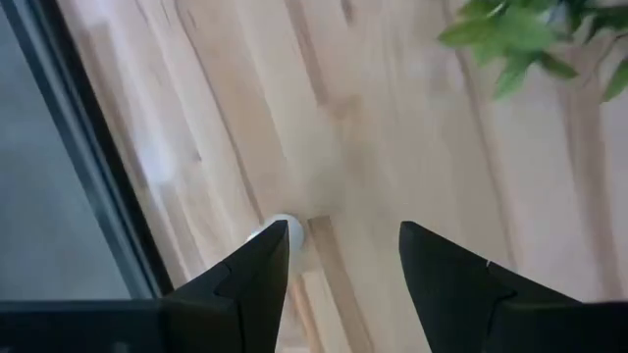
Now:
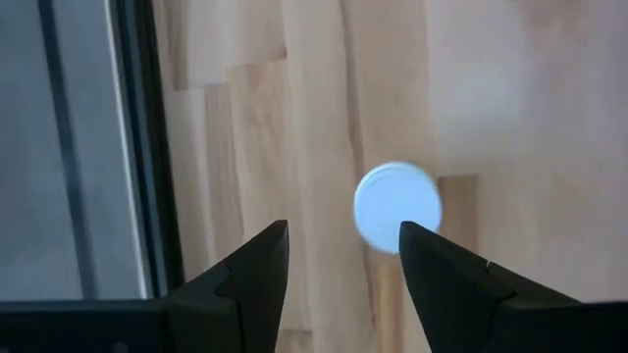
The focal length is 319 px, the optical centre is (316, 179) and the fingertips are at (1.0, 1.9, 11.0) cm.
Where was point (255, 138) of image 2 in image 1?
[196, 212]
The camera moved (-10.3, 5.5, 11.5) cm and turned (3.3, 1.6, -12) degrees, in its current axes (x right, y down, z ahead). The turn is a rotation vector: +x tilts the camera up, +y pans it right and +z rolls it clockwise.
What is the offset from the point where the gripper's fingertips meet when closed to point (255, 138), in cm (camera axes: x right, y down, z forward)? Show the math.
In image 1: (196, 212)
Lens distortion: small
Without the rotation = (196, 212) rotated by (-3.3, -1.6, 12) degrees = (179, 204)
Disparity in x = 179 - 255 = -76 px
Pixels from centre = 179 - 316 = -137 px
Depth = (focal length · move right - pixels from centre · move ahead) / disparity = (319 · (-10.3) - (-137) · 11.5) / (-76) = (-3285.7 - (-1575.5)) / (-76) = -1710.2 / (-76) = 22.5 cm
Right of the camera = (x - centre x) · depth / focal length = (255 - 316) · 22.5 / 319 = -4.3 cm
Down from the camera = (y - centre y) · depth / focal length = (138 - 179) · 22.5 / 319 = -2.9 cm
Offset = (right, down, depth) - fingertips = (-4.3, -2.9, 22.5) - (1.0, 1.9, 11.0) = (-5.3, -4.8, 11.5) cm
Between the fingers? no
